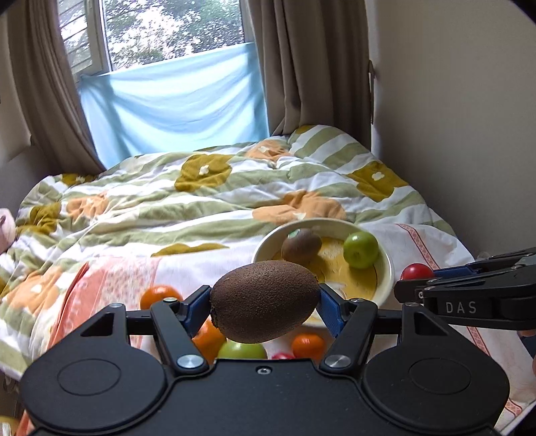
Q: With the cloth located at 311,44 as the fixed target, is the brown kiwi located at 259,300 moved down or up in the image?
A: Up.
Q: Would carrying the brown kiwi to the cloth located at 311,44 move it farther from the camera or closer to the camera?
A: Farther.
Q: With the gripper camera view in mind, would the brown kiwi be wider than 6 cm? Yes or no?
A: No.
